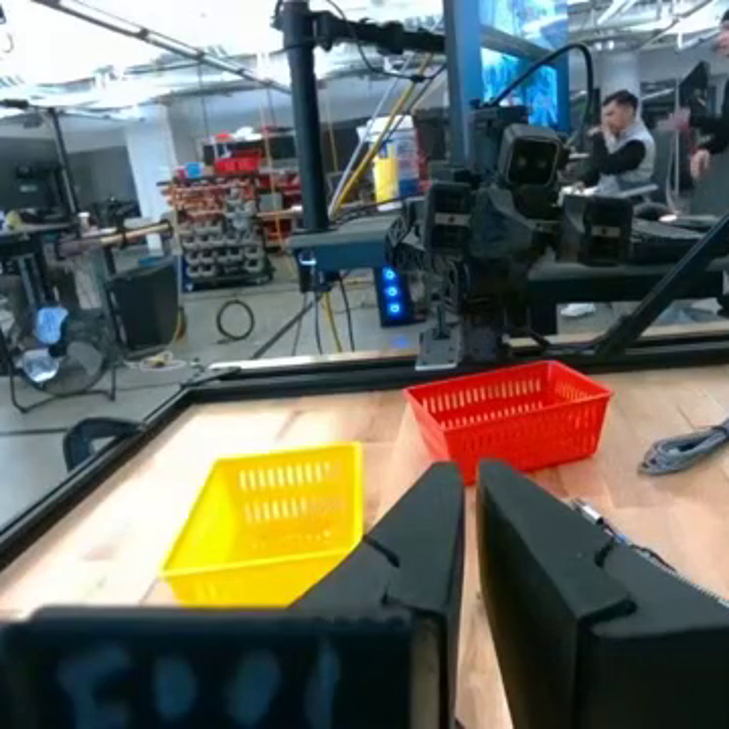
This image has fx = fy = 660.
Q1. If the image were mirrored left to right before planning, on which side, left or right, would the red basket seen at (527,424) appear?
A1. Left

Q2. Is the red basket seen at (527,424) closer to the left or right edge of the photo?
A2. Right

